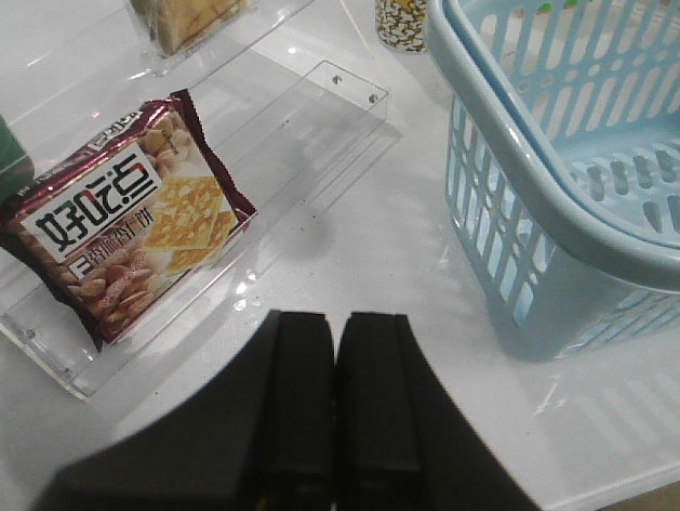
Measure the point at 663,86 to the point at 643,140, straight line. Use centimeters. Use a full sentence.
Measured in 3D, the distance from the point at 663,86 to the point at 643,140 is 5.1 centimeters.
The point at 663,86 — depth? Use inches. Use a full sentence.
Looking through the camera, the point at 663,86 is about 17.1 inches away.
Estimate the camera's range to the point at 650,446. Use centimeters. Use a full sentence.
The point at 650,446 sits 34.2 centimeters from the camera.
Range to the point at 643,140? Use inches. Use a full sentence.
In this image, the depth of the point at 643,140 is roughly 18.4 inches.
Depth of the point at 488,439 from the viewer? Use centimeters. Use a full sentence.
Along the camera's viewing axis, the point at 488,439 is 34.7 centimeters out.
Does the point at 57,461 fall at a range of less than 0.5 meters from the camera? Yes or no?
Yes.
